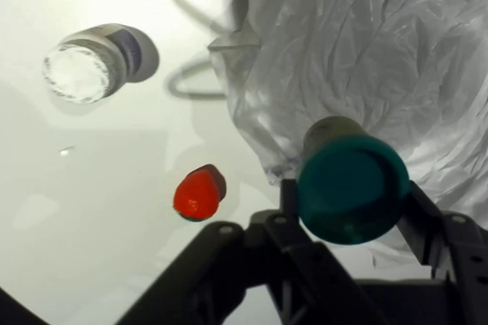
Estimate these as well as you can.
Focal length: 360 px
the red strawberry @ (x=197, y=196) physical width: 6 cm.
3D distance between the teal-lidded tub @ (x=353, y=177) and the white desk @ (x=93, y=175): 29 cm.
